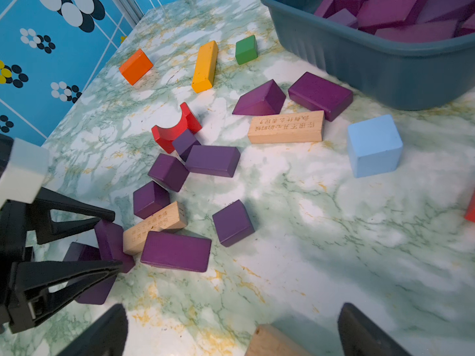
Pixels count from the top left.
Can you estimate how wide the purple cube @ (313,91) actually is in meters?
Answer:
0.033 meters
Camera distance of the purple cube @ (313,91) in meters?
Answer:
0.224 meters
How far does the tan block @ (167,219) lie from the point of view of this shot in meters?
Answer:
0.229 meters
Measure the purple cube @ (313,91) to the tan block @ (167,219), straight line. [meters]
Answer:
0.194 meters
